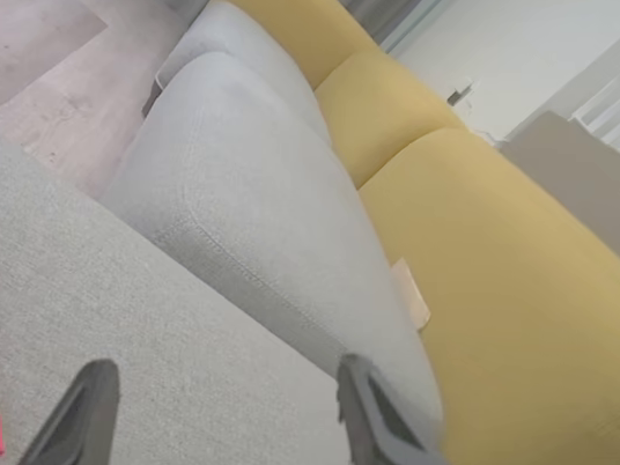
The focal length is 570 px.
<question>Tell me how far into the scene the surface at [128, 190] sits, measured from the camera. Use inches. A rough figure will do.</question>
<answer>30</answer>
<question>Guess how far the surface at [289, 230] is from the lens. Use inches. A rough figure will do.</question>
<answer>32</answer>
<question>Which lies at the greater depth: the surface at [314, 332] or the surface at [525, 67]?</question>
<answer>surface at [525, 67]</answer>
<question>Looking at this photo, what's the depth of the surface at [599, 234], in inches? A rough figure will do.</question>
<answer>58</answer>
<question>Depth-wise, how much farther is the surface at [385, 67] than the surface at [277, 148], in inches? A rough figure will do.</question>
<answer>51</answer>
